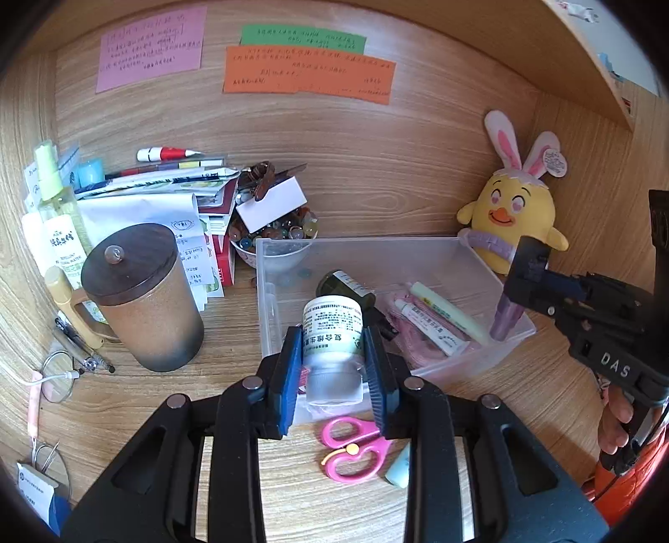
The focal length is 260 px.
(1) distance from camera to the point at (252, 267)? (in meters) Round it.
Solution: 0.30
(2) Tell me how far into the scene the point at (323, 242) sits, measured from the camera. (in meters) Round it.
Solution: 0.26
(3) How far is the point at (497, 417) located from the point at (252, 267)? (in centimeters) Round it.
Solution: 29
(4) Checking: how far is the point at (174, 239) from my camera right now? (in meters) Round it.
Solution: 0.17
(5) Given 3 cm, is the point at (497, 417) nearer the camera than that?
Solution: no
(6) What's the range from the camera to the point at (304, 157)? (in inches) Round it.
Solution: 12
